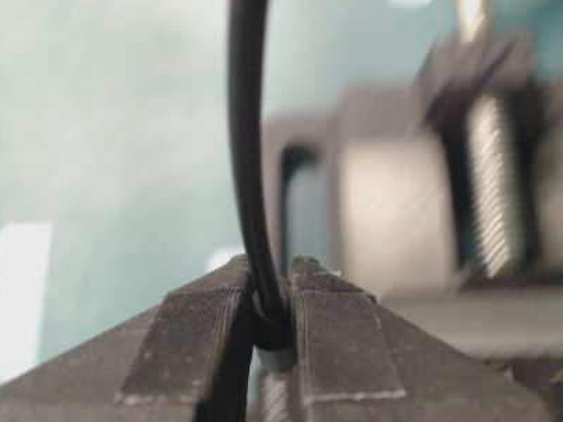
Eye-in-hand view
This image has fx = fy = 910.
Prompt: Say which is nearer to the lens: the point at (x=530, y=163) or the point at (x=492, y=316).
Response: The point at (x=492, y=316)

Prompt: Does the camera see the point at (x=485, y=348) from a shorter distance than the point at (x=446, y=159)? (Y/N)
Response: Y

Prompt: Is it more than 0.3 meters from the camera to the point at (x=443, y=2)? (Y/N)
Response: Y

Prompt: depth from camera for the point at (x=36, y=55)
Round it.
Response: 0.38 meters

